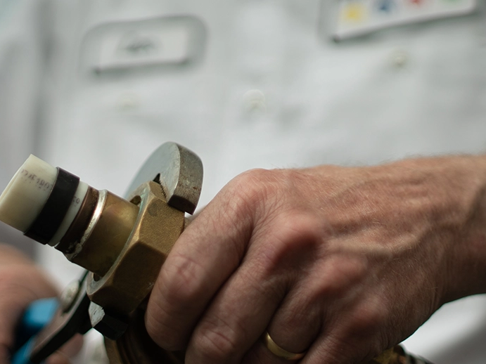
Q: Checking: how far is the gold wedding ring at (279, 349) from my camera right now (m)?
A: 0.255
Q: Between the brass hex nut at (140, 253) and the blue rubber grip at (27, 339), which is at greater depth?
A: blue rubber grip
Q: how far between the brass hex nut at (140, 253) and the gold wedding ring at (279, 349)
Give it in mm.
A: 51
